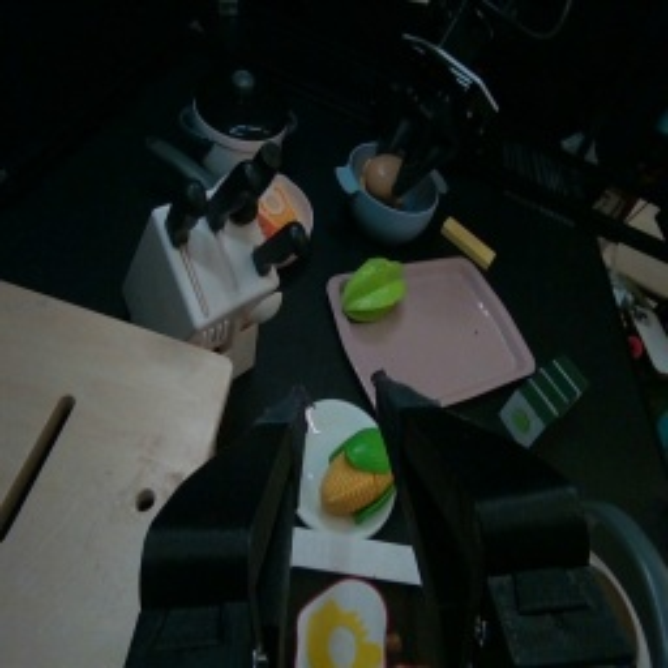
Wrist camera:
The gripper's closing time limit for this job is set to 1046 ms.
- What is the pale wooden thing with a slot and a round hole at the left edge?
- It looks like a flat wooden board, perhaps a cutting board.
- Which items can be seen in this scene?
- There's a knife block, a pink tray with a green star fruit, a toy corn on a white plate, a blue bowl holding utensils, a lidded pot, a green and white carton and a wooden board.
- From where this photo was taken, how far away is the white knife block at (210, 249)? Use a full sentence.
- The white knife block at (210, 249) appears at a camera distance of 11.1 in.
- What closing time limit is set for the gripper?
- The gripper's closing time limit is 1046 ms.
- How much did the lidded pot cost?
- Can't tell from the photo.
